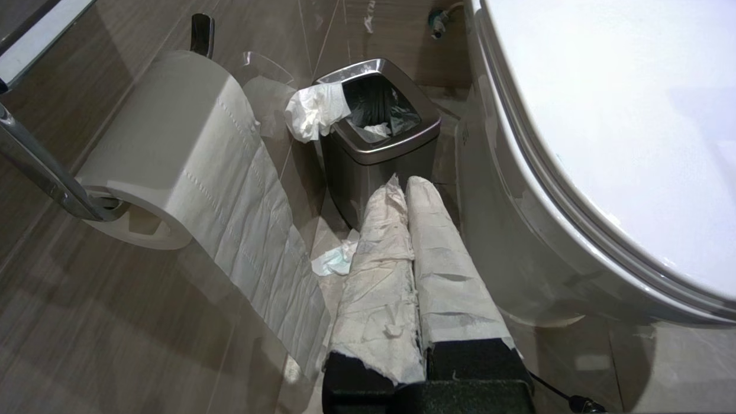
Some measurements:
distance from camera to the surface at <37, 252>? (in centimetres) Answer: 22.6 cm
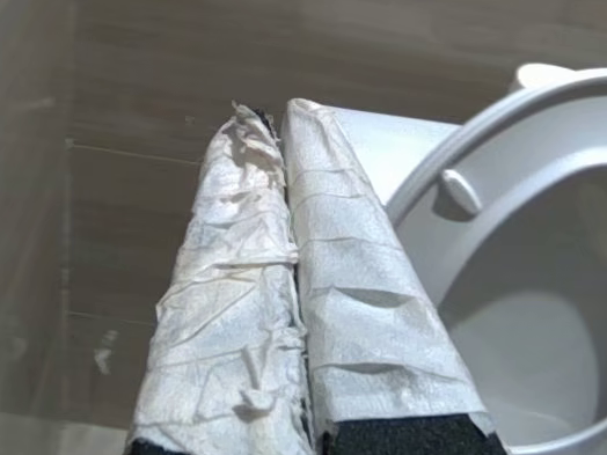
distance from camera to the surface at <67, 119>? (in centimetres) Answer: 91.0 cm
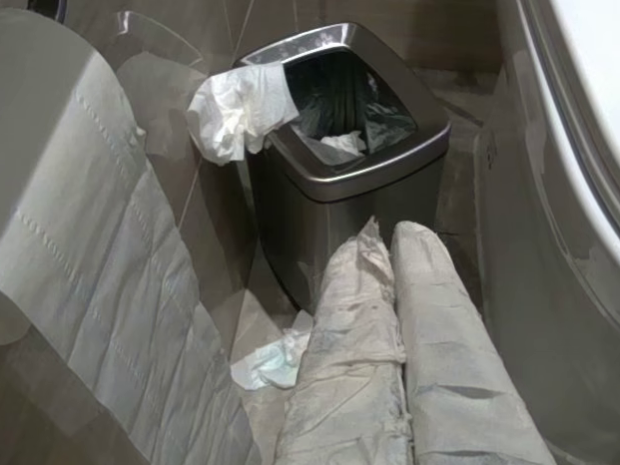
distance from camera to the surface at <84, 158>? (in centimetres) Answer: 24.1 cm
